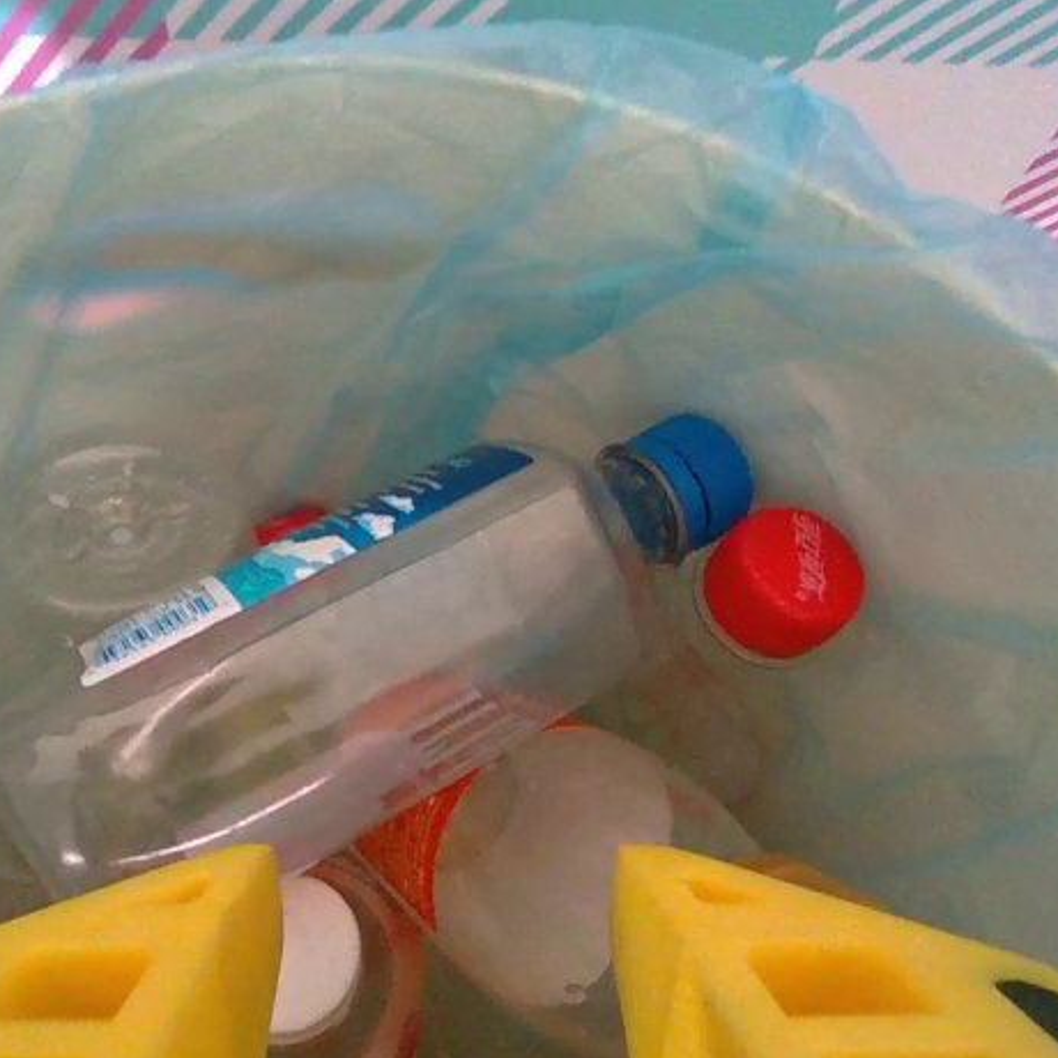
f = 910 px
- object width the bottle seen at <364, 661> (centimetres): 5
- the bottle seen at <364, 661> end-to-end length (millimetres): 163
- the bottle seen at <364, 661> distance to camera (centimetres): 16
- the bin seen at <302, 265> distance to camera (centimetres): 20
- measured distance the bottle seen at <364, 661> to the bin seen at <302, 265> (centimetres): 9
